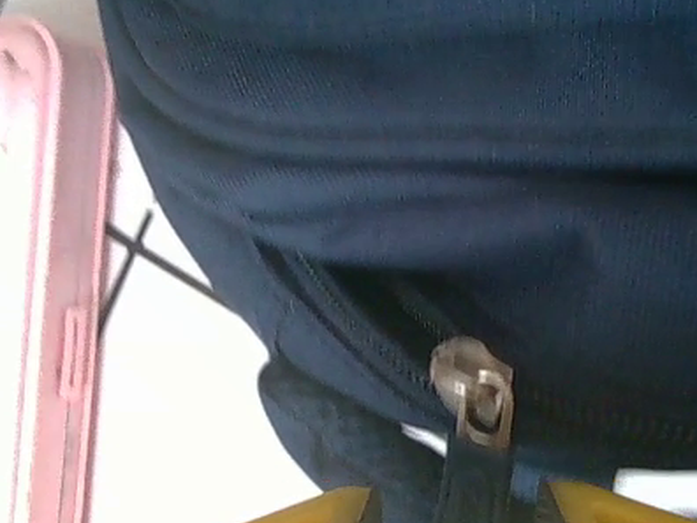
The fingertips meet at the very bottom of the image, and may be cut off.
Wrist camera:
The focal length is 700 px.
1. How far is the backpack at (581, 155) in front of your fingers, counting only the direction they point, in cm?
About 2.7 centimetres.
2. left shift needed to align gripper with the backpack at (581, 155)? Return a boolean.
False
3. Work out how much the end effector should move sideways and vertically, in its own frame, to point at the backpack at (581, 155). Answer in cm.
Right 1.7 centimetres, up 4.2 centimetres.
